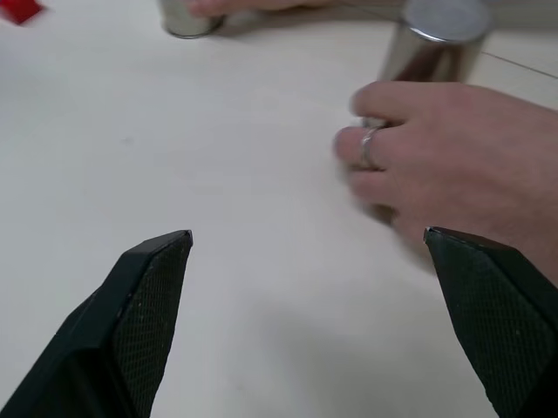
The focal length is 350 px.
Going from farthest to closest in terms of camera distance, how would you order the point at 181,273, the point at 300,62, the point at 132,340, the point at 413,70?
the point at 300,62 > the point at 413,70 > the point at 181,273 > the point at 132,340

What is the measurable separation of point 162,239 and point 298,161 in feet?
0.533

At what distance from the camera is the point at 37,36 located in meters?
0.335

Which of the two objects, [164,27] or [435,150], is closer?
[435,150]

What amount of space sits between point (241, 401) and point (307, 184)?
135 mm

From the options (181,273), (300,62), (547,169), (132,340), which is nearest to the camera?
(132,340)

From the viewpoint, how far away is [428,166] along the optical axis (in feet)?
0.509

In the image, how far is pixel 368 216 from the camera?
0.216 metres

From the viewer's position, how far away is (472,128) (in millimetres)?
146

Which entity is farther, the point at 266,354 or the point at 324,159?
the point at 324,159

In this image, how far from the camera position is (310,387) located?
0.152 metres

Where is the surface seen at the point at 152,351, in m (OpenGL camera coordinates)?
(-0.026, -0.030, -0.072)

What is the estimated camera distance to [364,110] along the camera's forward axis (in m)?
0.190

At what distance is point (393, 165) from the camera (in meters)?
0.169

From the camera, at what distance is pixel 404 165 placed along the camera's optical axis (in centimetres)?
16.4

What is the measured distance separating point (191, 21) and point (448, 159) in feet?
0.851

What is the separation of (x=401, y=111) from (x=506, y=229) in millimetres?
72

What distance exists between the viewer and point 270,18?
1.059ft

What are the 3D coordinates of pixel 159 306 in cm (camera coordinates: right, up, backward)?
(-2.6, -2.2, -7.6)

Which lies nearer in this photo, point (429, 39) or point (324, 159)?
point (429, 39)

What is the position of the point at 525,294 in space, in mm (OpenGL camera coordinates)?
(47, -16, -64)

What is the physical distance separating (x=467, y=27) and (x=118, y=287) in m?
0.193

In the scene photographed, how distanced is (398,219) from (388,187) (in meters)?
0.018
